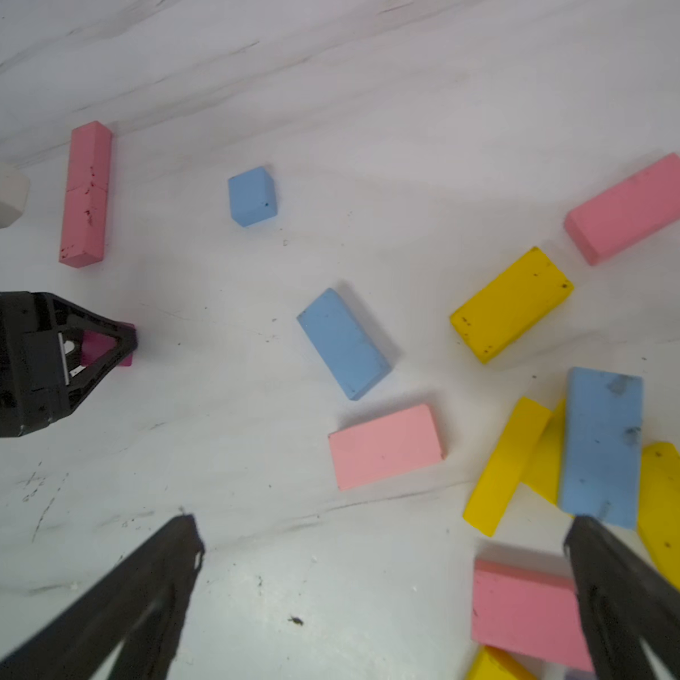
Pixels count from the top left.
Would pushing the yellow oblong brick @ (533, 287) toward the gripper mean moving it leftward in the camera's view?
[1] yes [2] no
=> [1]
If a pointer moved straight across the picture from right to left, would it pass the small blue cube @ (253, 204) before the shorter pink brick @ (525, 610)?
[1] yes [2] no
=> [2]
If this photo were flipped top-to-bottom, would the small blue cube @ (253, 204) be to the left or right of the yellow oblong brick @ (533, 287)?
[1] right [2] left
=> [2]
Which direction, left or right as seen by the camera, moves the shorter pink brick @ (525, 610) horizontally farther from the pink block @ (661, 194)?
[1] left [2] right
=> [1]
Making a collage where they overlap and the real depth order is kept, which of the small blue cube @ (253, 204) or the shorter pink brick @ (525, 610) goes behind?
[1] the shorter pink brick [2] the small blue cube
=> [2]
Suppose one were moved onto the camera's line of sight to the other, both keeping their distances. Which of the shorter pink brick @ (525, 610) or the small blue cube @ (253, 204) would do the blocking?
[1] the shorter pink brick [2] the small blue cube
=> [1]
